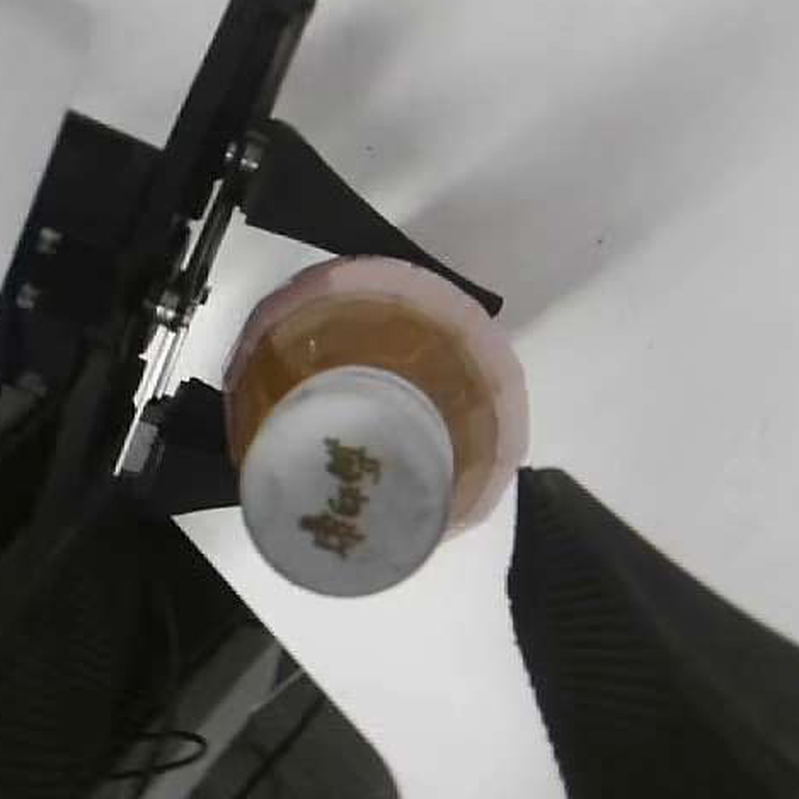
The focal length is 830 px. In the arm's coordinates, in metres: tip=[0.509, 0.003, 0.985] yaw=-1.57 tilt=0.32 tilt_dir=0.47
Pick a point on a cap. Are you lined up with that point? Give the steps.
Cap: pixel (346, 482)
Where the gripper would land: (324, 534)
Gap right in the picture ≈ 0.004 m
Gap up in the picture ≈ 0.011 m
Picture right, in the arm's axes = (cos(yaw), sin(yaw)) = (cos(-1.57), sin(-1.57)) = (0.001, -1.000)
Picture up, in the arm's axes = (-sin(yaw), cos(yaw)) = (1.000, 0.001)
Move = gap right · picture right + gap up · picture up = 0.004 · (0.001, -1.000) + 0.011 · (1.000, 0.001) = (0.011, -0.004) m
Goal = tip + move = (0.509, 0.003) + (0.011, -0.004) = (0.520, -0.001) m
Distance to move = √(0.011² + (-0.004)²) = 0.012 m
Lined up (within 0.02 m)? 0.012 < 0.02, so yes
